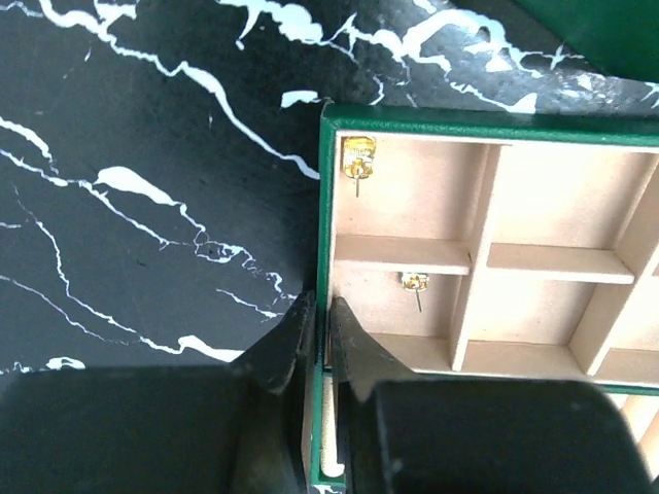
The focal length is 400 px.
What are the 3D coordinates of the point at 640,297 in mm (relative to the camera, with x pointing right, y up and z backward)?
(110, -17, -141)

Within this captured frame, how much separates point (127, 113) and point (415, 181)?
0.094 m

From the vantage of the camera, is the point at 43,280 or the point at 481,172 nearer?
the point at 481,172

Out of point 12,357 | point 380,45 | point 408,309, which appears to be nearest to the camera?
point 380,45

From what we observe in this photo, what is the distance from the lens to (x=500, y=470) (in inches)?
1.16

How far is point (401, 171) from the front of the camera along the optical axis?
12.8cm

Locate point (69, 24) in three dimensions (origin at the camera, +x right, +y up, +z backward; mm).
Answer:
(-75, 65, -114)

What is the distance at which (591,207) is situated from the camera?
130 millimetres

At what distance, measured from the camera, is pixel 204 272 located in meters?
0.152

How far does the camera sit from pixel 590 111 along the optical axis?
0.118 m

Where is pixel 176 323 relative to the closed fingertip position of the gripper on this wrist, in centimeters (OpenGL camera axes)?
(-6.2, -1.1, -1.5)

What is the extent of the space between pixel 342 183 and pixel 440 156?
0.032m

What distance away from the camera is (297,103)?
12.1 cm

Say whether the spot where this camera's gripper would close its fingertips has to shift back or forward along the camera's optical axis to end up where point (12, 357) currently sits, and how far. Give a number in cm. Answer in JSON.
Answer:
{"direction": "forward", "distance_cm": 2.9}

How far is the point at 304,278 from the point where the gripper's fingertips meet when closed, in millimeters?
12

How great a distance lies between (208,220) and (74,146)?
0.160 ft

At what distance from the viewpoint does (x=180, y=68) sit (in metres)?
0.118

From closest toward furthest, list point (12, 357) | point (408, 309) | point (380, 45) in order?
point (380, 45) < point (408, 309) < point (12, 357)

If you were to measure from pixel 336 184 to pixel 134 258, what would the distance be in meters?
0.086

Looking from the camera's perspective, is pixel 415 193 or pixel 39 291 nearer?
pixel 415 193

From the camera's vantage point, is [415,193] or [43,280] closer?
[415,193]

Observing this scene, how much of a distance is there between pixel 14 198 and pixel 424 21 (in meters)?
0.148

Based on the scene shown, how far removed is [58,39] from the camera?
11.6 cm

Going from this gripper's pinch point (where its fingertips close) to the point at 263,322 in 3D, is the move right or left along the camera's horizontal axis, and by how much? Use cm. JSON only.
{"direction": "left", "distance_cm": 2.5}

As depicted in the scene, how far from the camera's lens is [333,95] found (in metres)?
0.120

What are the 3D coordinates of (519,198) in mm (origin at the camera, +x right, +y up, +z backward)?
(61, 17, -130)
